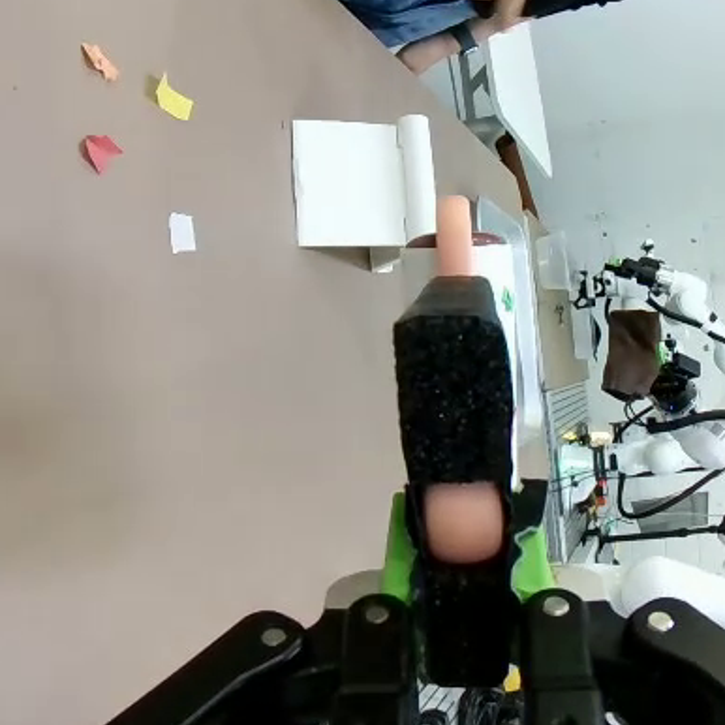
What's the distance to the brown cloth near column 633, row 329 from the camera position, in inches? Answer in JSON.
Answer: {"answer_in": 42.5}
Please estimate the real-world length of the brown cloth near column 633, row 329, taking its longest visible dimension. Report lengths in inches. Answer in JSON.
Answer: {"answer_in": 5.9}
